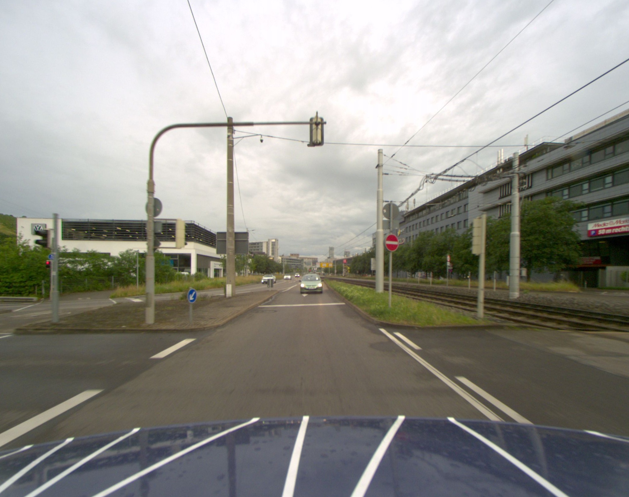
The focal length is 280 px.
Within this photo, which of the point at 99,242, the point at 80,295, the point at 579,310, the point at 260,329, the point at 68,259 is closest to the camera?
the point at 260,329

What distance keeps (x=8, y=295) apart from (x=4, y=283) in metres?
0.96

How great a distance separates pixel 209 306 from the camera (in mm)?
13431

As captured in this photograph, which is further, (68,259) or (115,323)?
(68,259)

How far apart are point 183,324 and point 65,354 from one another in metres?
3.14

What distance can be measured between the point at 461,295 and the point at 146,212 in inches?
836

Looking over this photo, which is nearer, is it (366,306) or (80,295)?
(366,306)

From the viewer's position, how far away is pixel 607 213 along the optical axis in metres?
35.7

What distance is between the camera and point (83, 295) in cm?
2354

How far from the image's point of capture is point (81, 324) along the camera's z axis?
8747mm

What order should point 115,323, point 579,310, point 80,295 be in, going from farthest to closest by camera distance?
point 80,295, point 579,310, point 115,323

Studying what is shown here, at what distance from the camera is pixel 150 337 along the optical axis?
7246 mm

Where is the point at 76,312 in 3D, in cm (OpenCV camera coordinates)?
(-1128, 306, 1278)

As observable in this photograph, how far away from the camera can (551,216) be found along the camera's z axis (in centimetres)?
3038

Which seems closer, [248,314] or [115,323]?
[115,323]

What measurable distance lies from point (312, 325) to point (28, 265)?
2422 centimetres

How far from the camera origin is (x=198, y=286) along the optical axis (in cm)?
2986

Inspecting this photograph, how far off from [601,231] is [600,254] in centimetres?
661

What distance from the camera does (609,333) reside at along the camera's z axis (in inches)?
304

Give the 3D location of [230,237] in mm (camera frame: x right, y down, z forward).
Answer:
(-5574, -658, 18537)

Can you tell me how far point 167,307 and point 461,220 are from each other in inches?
2726

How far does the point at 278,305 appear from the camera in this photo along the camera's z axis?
48.0 feet

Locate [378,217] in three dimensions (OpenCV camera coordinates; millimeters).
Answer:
(3756, -1776, 17155)
